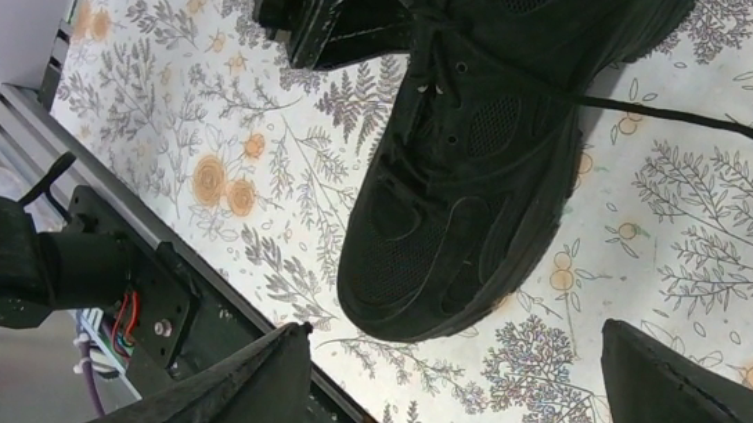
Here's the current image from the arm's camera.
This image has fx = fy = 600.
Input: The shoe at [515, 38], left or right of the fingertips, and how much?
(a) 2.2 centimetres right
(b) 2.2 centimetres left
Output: (a)
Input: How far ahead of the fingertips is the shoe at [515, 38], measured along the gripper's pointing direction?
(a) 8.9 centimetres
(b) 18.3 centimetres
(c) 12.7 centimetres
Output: (c)
